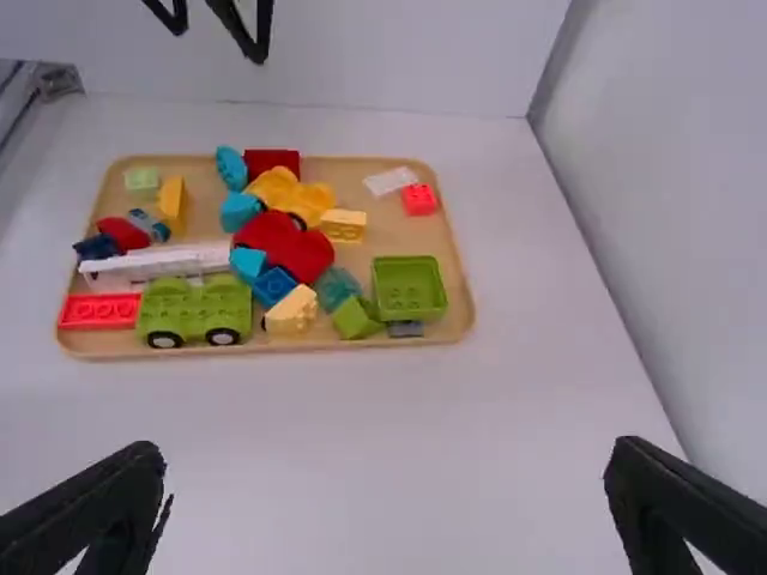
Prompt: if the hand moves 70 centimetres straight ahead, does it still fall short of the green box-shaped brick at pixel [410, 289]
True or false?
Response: false

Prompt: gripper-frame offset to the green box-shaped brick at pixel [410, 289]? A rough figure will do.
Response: Move 0.02 metres to the right, 0.12 metres down and 0.33 metres forward.

